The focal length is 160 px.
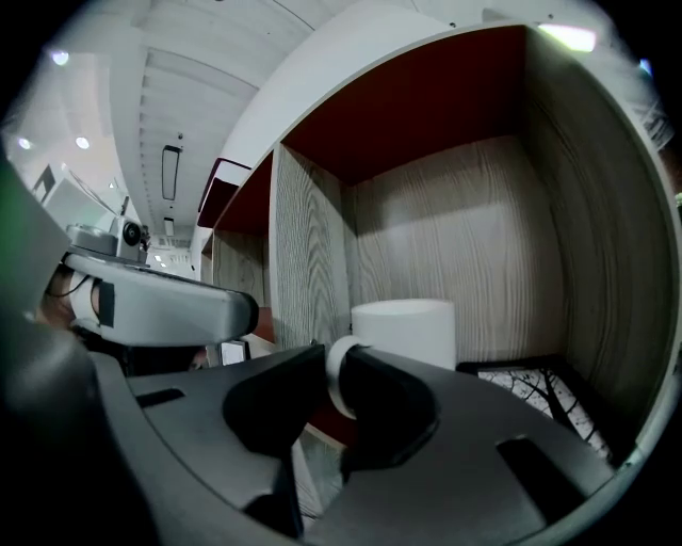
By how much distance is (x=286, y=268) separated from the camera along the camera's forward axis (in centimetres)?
13.4

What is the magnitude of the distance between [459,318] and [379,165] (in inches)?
8.30

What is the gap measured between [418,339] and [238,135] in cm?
158.8

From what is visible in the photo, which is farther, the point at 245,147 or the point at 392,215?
the point at 245,147

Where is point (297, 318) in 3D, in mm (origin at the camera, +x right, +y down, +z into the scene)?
(-37, 44, 137)

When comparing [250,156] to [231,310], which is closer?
[231,310]

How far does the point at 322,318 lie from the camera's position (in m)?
0.160

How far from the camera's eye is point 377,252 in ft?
0.691

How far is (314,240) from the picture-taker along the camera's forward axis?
166 mm

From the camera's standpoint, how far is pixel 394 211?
196mm

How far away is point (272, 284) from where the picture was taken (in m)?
0.129

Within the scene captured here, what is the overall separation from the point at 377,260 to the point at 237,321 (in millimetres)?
177

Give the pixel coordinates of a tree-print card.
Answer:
(532,388)

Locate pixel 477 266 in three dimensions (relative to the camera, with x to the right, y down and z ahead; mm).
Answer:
(144, -3, 137)

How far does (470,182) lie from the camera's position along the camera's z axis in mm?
137

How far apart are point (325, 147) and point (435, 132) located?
0.123 metres

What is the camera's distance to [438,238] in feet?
0.536

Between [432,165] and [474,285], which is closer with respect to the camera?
[474,285]
